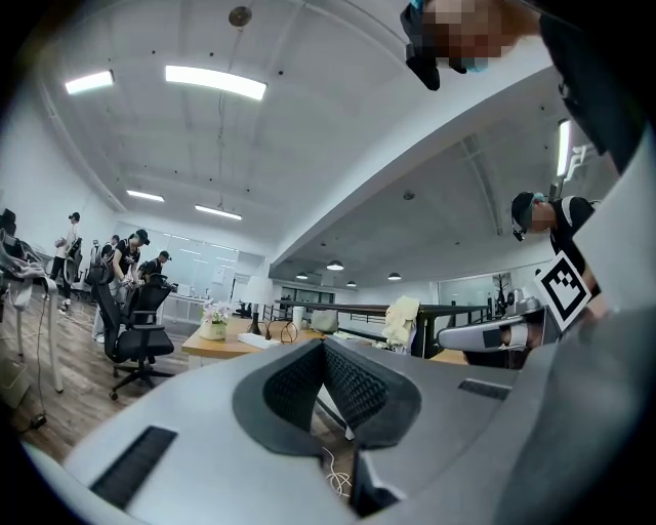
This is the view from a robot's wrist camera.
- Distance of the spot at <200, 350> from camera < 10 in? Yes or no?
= no
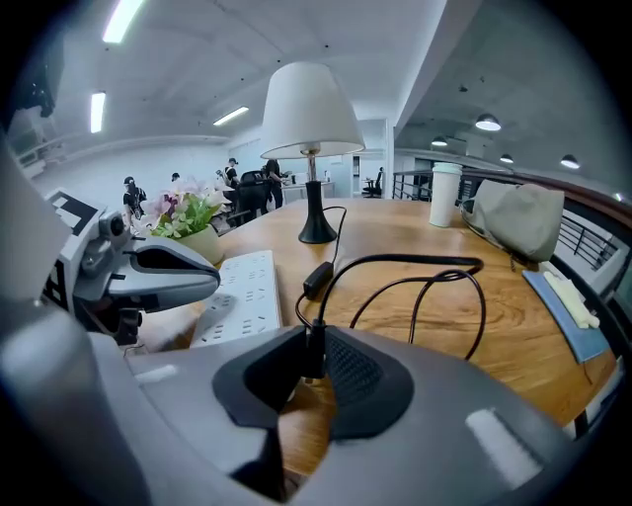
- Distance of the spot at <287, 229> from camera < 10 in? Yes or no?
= no
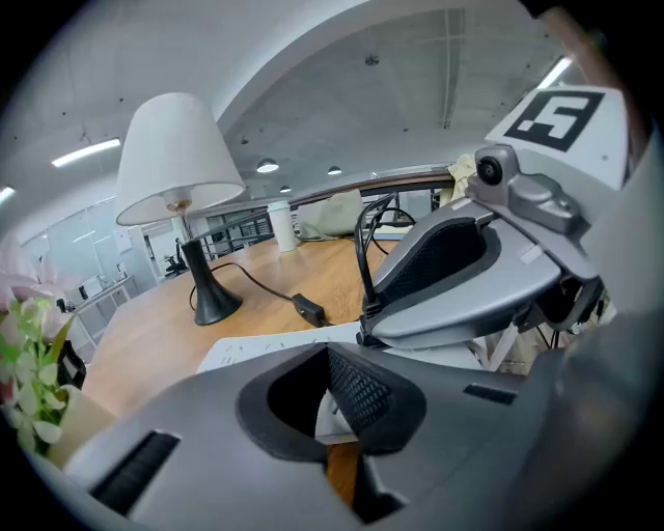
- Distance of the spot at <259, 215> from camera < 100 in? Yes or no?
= yes
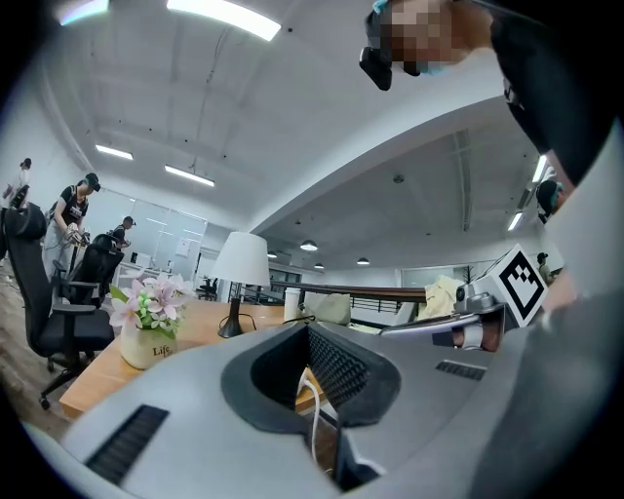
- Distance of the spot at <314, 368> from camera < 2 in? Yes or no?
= no
